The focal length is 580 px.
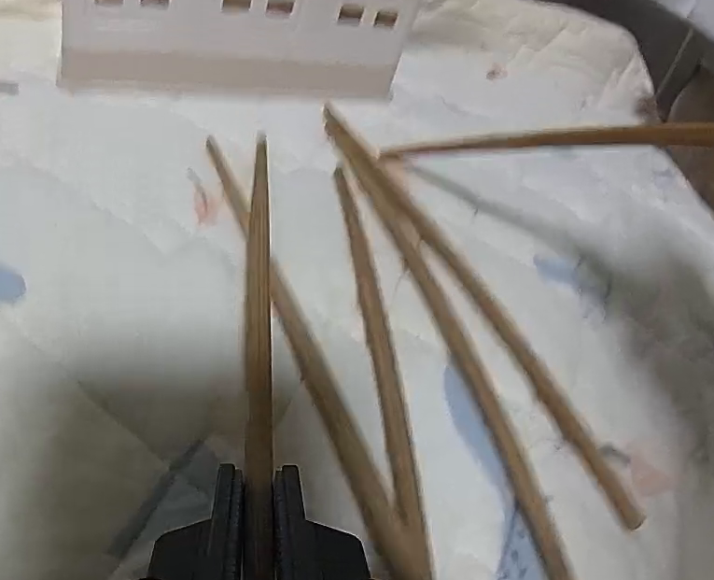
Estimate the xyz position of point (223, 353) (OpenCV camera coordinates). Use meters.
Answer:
(-0.041, 0.019, 0.172)

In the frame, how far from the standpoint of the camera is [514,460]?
17.3 cm

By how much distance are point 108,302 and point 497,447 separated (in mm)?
133

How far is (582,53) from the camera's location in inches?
19.14

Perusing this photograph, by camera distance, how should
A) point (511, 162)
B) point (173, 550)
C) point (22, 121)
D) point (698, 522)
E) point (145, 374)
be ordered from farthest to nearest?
point (511, 162)
point (22, 121)
point (698, 522)
point (145, 374)
point (173, 550)

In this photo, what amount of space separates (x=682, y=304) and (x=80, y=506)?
0.304 m

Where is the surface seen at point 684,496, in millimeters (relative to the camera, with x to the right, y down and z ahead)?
(133, 76, 190)

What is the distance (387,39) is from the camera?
11.89 inches

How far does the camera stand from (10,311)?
6.14 inches

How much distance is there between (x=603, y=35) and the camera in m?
0.490

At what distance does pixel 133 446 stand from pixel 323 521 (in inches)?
2.16

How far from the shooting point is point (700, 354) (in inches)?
10.21

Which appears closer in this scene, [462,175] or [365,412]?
[365,412]

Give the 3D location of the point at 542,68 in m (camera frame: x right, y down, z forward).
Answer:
(0.170, -0.196, 0.468)

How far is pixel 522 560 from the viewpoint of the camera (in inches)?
6.02

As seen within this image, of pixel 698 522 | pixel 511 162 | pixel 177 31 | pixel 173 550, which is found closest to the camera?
pixel 173 550

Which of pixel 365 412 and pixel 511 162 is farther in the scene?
pixel 511 162

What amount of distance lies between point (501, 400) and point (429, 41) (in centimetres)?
31.6

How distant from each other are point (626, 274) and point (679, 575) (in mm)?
164

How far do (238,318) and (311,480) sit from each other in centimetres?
6.0

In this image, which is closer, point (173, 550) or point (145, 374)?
point (173, 550)

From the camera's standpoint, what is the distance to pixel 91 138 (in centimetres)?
22.9

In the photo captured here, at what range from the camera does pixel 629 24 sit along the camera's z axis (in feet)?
1.674
